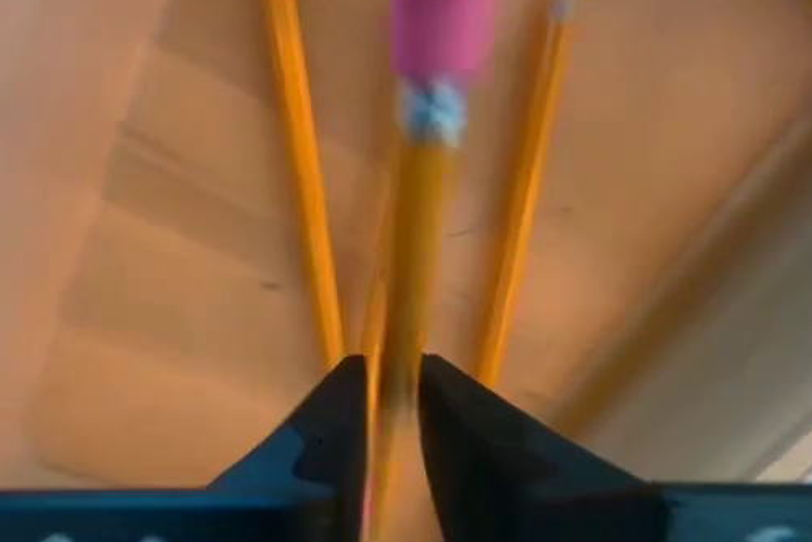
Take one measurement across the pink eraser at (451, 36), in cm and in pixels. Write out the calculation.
Actual span ≈ 2.5 cm
Edge pixels: (393, 36), (490, 36)
Span in the image = 490 - 393 = 97 px
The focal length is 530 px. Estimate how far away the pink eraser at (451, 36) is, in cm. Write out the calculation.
Distance from the camera = focal length × actual span / span in the image = 530 × 2.5 / 97 = 13.7 cm
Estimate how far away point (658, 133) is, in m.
0.151
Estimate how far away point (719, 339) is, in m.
0.173
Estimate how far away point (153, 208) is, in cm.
14.9
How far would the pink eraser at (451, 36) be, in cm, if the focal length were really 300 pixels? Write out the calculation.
Distance from the camera = focal length × actual span / span in the image = 300 × 2.5 / 97 = 7.7 cm
